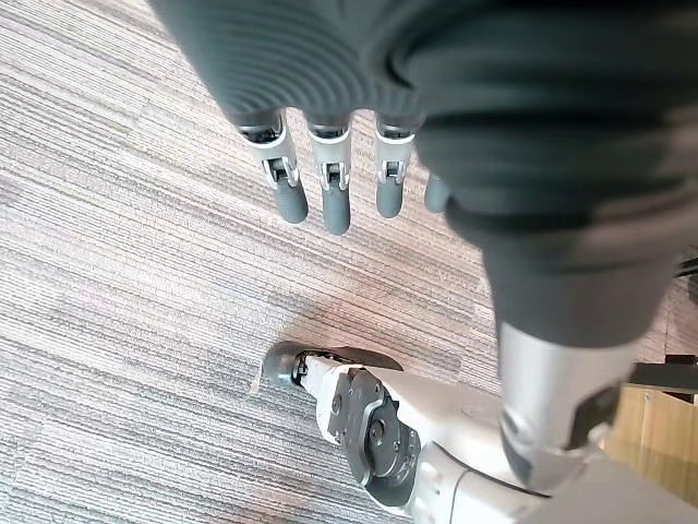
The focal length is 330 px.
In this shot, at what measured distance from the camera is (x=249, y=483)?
439 millimetres

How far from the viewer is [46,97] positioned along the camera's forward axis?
0.46m

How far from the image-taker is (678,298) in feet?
2.05

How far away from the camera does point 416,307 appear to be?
0.51 meters

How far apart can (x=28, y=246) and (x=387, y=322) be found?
50.0 cm

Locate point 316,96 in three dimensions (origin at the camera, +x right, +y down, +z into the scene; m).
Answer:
(-0.010, -0.040, 0.075)

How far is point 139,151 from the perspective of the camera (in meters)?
0.47

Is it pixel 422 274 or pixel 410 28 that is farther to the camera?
pixel 422 274

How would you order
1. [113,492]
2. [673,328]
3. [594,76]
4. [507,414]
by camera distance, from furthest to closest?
[673,328] → [113,492] → [507,414] → [594,76]

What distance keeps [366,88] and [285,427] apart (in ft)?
1.56

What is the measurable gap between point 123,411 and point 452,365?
460 mm

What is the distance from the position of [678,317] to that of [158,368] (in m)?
0.90

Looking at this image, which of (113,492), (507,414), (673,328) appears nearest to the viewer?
(507,414)

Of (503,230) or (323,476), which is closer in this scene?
(503,230)

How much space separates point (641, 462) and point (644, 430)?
0.04 metres

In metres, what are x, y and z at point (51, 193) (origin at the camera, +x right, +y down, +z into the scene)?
(-0.418, -0.104, 0.446)

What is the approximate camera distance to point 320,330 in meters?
0.48

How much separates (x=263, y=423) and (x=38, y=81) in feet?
1.89

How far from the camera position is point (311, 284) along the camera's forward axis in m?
0.49

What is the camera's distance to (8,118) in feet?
1.45

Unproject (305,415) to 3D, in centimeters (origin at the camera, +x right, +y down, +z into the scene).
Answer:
(-7.4, 20.5, 46.4)

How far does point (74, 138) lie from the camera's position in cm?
46.0

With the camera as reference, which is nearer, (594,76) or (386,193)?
(594,76)
